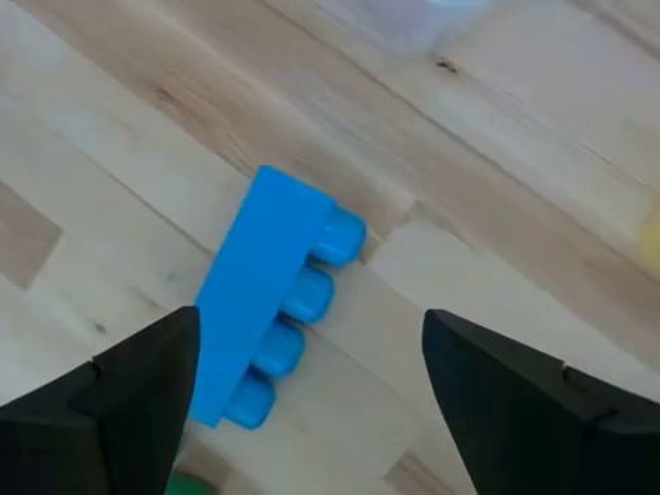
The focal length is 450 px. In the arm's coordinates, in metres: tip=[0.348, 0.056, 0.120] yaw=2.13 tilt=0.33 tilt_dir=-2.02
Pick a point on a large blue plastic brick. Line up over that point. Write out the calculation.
Large blue plastic brick: pixel (266, 290)
Going straight down, the gripper lands at: (333, 271)
Error right in the image ≈ -0.031 m
Error up in the image ≈ -0.008 m
Image right, in the arm's axes = (cos(yaw), sin(yaw)) = (cos(2.13), sin(2.13)) = (-0.531, 0.848)
Image up, in the arm's axes = (-sin(yaw), cos(yaw)) = (-0.848, -0.531)
Move = error right × image right + error up × image up = -0.031 × (-0.531, 0.848) + (-0.008) × (-0.848, -0.531) = (0.023, -0.022) m
Target = tip + move = (0.348, 0.056) + (0.023, -0.022) = (0.371, 0.034) m
Length of the move = √(0.023² + (-0.022)²) = 0.032 m
Lined up to begin with (within 0.02 m)? 0.032 ≥ 0.02, so no
